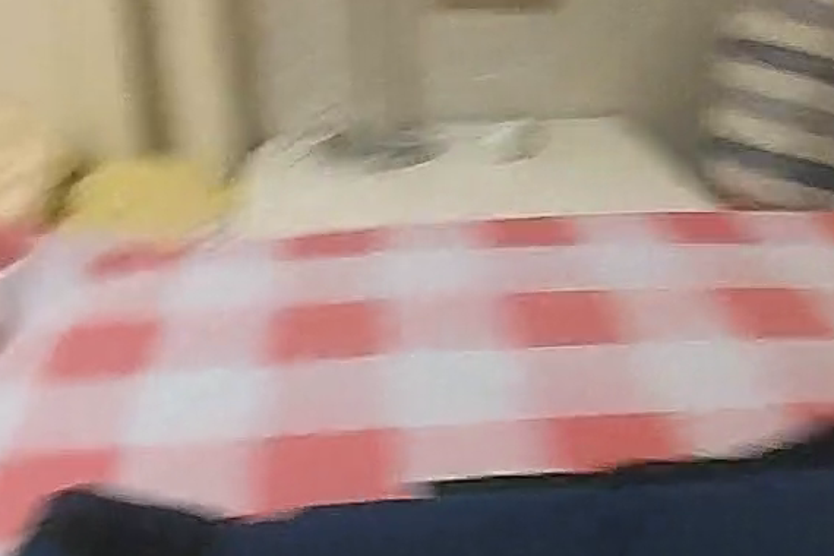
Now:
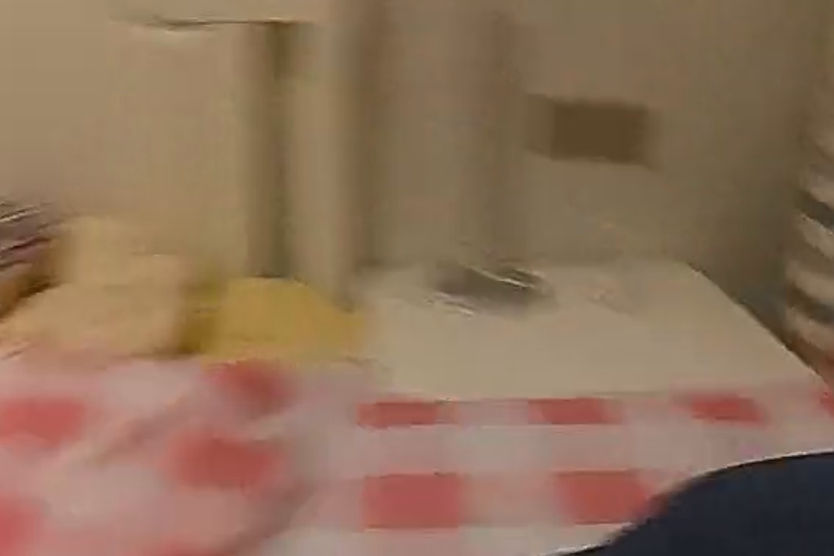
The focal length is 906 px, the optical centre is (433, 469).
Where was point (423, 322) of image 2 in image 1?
[293, 189]
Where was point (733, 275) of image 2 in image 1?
[651, 123]
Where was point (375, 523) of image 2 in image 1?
[48, 381]
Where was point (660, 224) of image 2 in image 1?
[574, 75]
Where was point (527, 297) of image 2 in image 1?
[416, 158]
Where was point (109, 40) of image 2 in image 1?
out of view
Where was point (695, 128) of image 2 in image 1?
out of view
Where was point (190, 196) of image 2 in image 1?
[60, 81]
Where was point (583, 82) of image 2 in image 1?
out of view
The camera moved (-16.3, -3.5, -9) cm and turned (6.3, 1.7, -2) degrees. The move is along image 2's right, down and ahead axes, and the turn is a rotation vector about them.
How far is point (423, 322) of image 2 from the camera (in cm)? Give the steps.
Match in image 1: (293, 189)
Lens distortion: too large to triangulate
Estimated depth ≈ 109.6 cm
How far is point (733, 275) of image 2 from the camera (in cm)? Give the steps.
Match in image 1: (651, 123)
Lens distortion: too large to triangulate
Estimated depth ≈ 132.6 cm
